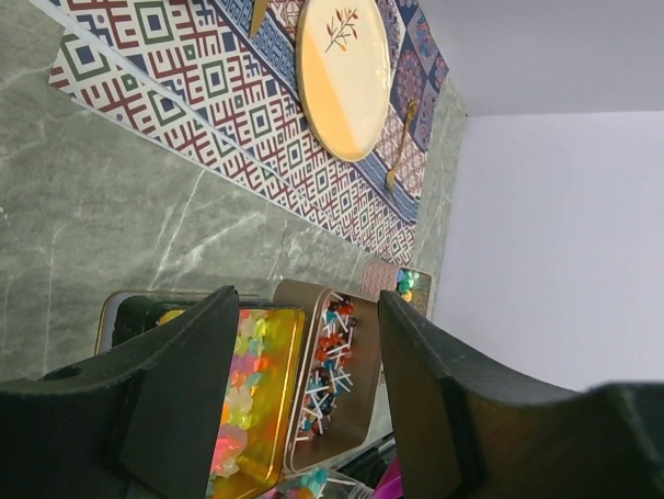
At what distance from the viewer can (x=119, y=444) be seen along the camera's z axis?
0.066 meters

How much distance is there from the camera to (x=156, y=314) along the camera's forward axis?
0.859 feet

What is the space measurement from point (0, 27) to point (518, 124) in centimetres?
97.0

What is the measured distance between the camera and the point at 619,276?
84.0cm

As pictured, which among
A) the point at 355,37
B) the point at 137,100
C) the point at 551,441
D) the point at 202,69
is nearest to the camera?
the point at 551,441

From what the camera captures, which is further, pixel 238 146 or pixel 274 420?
pixel 274 420

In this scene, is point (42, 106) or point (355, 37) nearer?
point (42, 106)

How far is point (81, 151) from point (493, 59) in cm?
75.7

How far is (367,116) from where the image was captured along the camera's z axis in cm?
55.3

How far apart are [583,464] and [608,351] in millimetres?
963

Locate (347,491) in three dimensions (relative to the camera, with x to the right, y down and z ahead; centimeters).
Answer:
(1.6, 24.9, 44.0)

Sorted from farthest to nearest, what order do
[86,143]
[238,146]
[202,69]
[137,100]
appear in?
1. [238,146]
2. [202,69]
3. [137,100]
4. [86,143]

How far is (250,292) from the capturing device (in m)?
0.413

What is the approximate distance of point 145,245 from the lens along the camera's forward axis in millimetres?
307

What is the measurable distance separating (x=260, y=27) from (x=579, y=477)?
0.411 metres

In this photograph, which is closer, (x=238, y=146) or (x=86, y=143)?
(x=86, y=143)

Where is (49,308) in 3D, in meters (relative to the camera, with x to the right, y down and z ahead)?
(-0.171, 0.036, 0.255)

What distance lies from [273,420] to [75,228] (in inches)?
9.96

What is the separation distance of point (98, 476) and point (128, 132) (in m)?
0.268

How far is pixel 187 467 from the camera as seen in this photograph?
0.325ft

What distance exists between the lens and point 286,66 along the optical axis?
414 mm

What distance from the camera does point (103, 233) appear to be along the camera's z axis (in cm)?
27.9

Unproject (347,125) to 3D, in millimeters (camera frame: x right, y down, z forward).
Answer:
(19, -149, 514)
